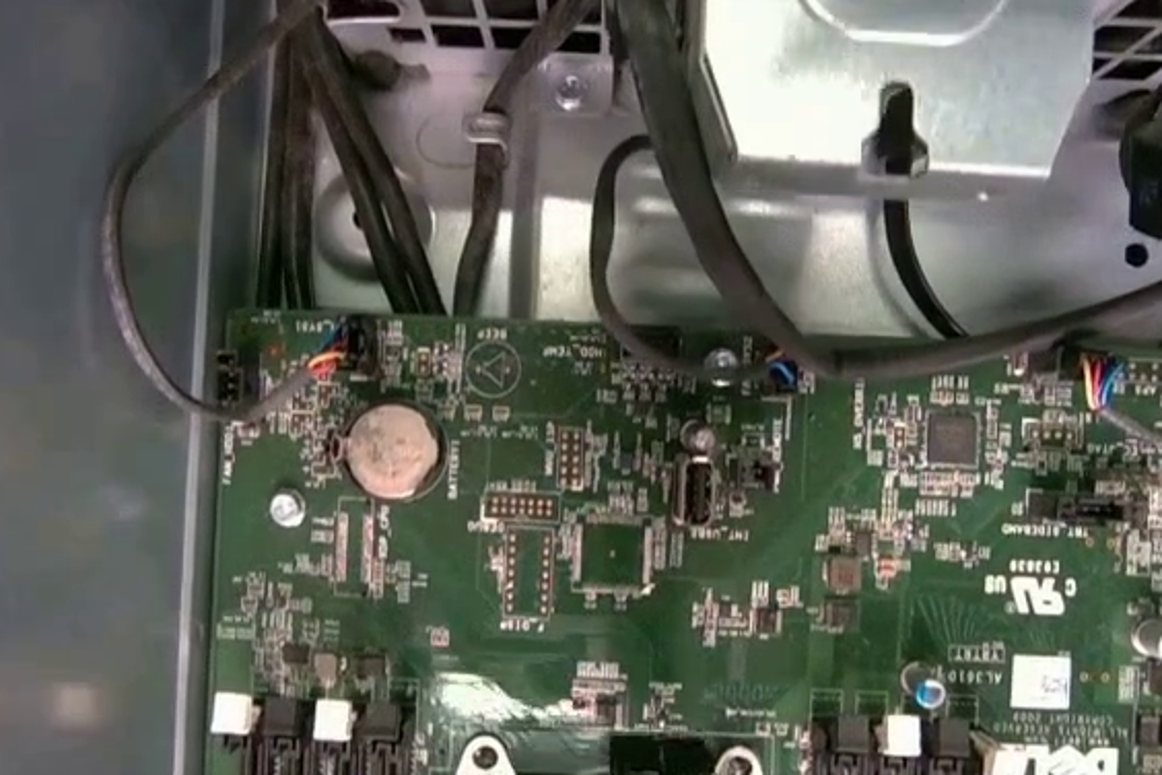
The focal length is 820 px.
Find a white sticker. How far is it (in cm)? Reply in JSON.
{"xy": [1039, 677], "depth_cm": 18.0}
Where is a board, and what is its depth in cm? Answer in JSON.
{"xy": [631, 547], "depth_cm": 18.0}
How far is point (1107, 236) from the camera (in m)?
0.194
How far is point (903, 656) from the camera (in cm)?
18.0
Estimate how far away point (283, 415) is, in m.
0.181
